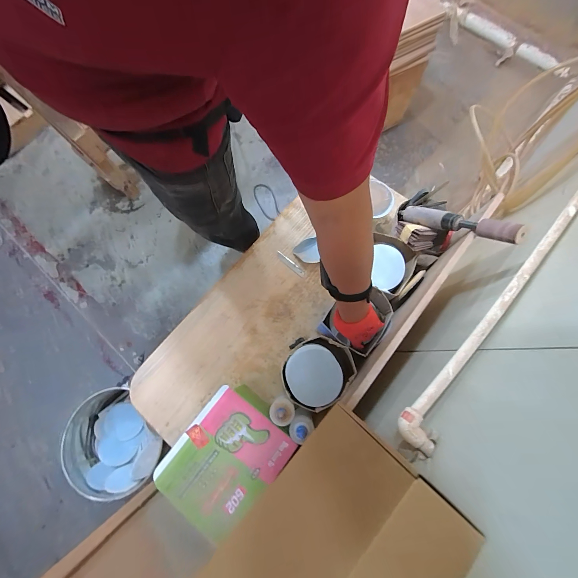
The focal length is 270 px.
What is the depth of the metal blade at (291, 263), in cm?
79.4
